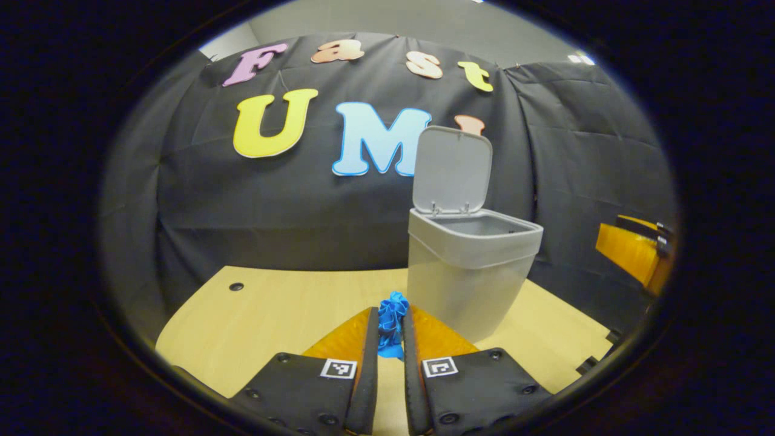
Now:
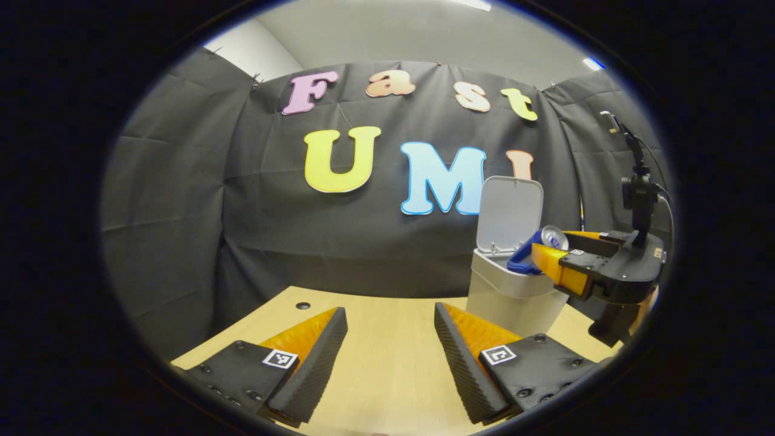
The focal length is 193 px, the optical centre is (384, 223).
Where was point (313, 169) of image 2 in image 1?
[242, 134]
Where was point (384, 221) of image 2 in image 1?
[316, 185]
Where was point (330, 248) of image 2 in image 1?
[259, 220]
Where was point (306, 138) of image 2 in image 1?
[240, 105]
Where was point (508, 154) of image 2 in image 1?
[457, 118]
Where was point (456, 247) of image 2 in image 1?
[396, 212]
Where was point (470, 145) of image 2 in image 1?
[414, 107]
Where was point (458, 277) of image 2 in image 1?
[398, 246]
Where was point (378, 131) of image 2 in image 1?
[314, 92]
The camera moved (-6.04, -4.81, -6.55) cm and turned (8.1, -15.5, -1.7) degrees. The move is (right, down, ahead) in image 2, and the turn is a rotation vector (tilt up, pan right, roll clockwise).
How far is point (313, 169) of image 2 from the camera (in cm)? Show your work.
Match in image 1: (242, 134)
Lens distortion: too large to triangulate
Depth ≈ 74.9 cm
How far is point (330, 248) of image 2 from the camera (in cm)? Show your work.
Match in image 1: (259, 220)
Lens distortion: too large to triangulate
Depth ≈ 76.7 cm
